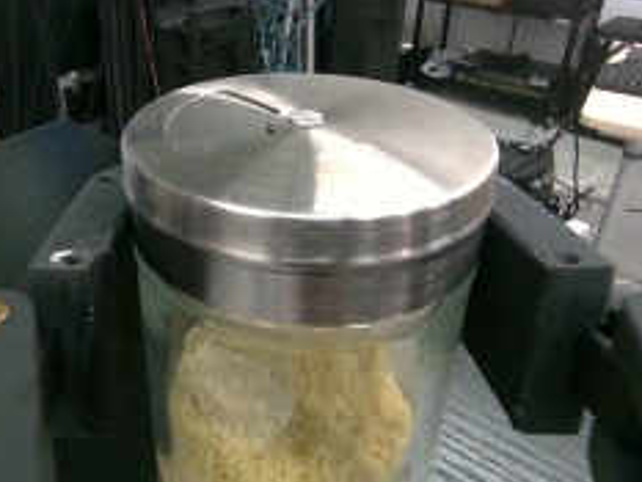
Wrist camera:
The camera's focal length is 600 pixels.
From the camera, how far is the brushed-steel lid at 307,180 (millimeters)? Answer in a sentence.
Relative to the camera, the brushed-steel lid at 307,180 sits at a depth of 70 mm.
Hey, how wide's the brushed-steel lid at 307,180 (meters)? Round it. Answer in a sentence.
Width-wise, the brushed-steel lid at 307,180 comes in at 0.04 m.
